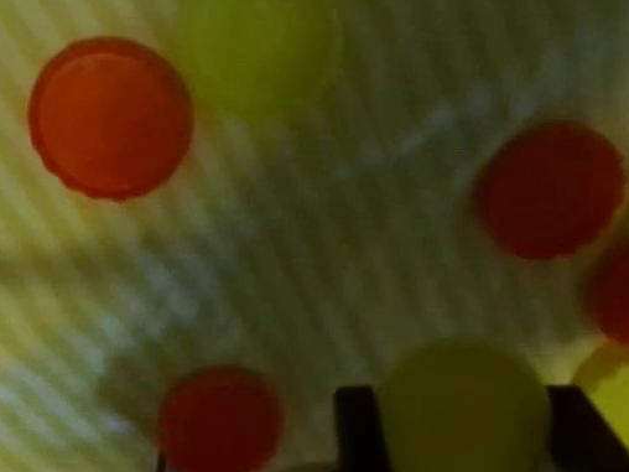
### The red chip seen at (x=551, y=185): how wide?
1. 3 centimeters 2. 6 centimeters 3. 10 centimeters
1

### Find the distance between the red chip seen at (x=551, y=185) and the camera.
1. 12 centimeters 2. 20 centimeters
2

